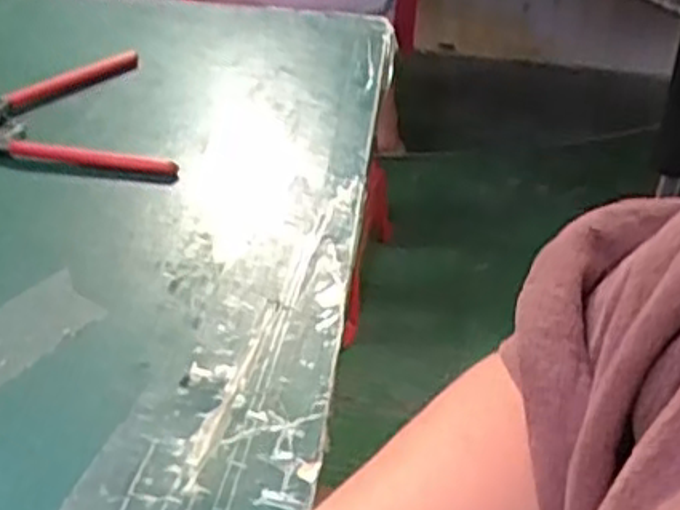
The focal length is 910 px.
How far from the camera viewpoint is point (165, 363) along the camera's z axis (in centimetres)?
42.0

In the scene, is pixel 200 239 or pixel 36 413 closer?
pixel 36 413

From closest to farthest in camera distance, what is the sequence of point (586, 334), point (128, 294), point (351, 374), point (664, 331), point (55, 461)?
1. point (664, 331)
2. point (586, 334)
3. point (55, 461)
4. point (128, 294)
5. point (351, 374)

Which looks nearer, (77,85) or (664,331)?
(664,331)

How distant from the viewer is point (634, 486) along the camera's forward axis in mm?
209

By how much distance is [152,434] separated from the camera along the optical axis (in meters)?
0.39

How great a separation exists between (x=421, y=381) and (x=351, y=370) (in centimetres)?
11.5

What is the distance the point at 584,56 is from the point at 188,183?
79.38 inches

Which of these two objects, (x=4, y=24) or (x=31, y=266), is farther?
(x=4, y=24)

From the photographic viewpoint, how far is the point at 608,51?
7.903 ft

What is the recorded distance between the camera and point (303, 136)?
0.58 m

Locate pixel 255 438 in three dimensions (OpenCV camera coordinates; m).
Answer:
(-0.036, 0.078, 0.386)

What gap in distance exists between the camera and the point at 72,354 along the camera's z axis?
16.65 inches

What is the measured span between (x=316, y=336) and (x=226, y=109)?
0.713 ft

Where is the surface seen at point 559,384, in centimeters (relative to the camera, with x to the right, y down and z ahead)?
(7.1, 4.2, 28.9)

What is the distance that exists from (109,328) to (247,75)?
25.3cm

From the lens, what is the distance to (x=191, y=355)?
1.393 ft

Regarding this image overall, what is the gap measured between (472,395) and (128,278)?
8.60 inches

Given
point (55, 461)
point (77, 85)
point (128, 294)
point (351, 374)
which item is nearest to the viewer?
point (55, 461)

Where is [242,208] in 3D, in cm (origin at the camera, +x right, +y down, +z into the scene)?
(-5.4, -2.6, 51.5)

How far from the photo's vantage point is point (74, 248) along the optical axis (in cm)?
48.4

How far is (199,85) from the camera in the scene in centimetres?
62.8

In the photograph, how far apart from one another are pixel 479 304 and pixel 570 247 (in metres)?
1.18
